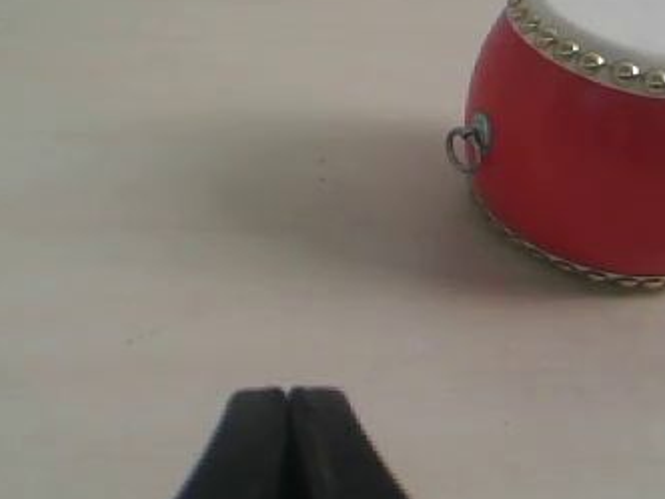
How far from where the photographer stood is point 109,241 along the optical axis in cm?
41.8

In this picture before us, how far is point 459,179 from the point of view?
481 millimetres

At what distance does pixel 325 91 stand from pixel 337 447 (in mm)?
451

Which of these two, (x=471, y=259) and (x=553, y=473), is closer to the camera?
(x=553, y=473)

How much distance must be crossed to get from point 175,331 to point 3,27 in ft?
0.910

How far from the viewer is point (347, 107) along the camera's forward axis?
527mm

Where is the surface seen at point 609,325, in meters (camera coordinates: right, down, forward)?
(0.111, 0.030, 0.408)

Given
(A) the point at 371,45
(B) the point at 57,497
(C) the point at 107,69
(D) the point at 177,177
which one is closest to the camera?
(B) the point at 57,497

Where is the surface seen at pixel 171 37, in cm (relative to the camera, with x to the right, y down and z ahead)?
(-9.5, -12.6, 57.3)

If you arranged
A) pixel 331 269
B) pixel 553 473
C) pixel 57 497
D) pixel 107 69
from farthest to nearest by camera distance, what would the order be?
1. pixel 107 69
2. pixel 331 269
3. pixel 553 473
4. pixel 57 497

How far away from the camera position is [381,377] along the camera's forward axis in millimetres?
372

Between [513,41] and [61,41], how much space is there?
0.279m

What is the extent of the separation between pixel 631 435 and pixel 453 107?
229 millimetres

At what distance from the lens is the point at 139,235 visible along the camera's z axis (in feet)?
1.389

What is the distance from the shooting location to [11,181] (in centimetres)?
44.4

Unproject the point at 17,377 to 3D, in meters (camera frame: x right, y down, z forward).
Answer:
(-0.113, 0.046, 0.352)

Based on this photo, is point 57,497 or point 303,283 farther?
point 303,283

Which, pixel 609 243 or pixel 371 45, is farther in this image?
pixel 371 45

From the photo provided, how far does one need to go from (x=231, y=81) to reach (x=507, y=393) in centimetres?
25.2

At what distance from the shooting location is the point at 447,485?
33.7 cm

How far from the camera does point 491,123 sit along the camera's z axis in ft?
1.358

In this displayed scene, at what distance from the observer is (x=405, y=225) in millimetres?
448

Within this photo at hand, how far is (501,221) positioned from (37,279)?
0.198 meters
